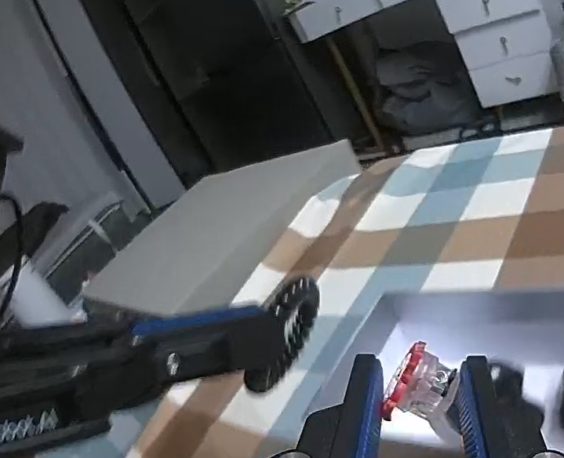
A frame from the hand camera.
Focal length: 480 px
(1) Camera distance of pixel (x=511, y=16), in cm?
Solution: 135.7
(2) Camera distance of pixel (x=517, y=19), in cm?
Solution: 135.4
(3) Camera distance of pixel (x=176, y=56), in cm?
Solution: 241.5
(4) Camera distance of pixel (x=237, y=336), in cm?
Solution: 15.4
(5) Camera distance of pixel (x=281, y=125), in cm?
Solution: 223.8
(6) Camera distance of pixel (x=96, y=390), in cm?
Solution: 11.7
